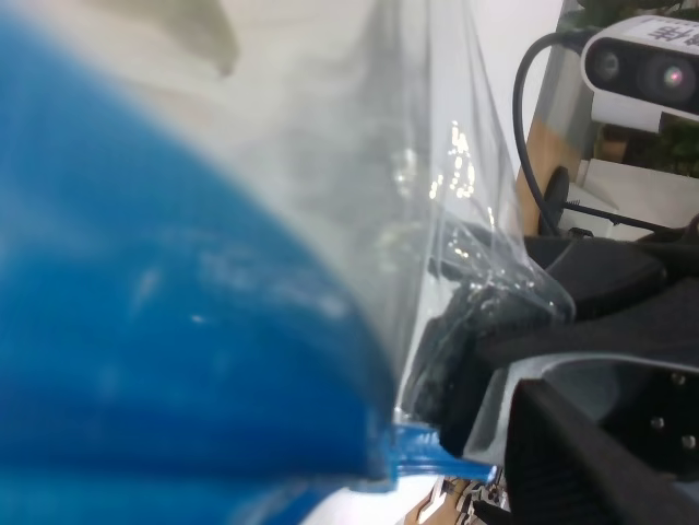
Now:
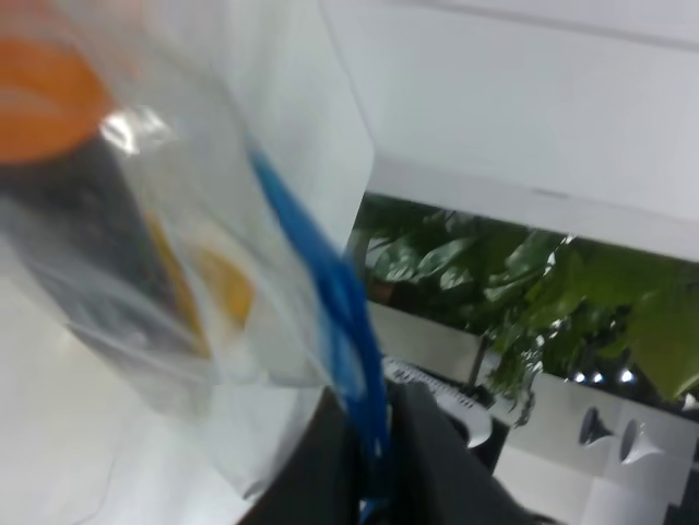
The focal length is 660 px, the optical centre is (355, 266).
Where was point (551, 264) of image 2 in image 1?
out of view
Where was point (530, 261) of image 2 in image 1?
out of view
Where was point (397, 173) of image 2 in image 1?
out of view
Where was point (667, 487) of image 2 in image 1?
out of view
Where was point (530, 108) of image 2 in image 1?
out of view
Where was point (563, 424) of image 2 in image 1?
out of view
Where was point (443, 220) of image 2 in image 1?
out of view
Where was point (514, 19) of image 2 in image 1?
out of view
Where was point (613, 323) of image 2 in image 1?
out of view
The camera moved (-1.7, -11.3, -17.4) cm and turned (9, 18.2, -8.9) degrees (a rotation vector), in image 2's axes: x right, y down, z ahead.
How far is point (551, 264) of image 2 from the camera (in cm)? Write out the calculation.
Same point in image 1: out of view, so can't triangulate
Depth ≈ 157.4 cm
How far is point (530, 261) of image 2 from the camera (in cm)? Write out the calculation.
Same point in image 1: out of view, so can't triangulate
Depth ≈ 146.1 cm
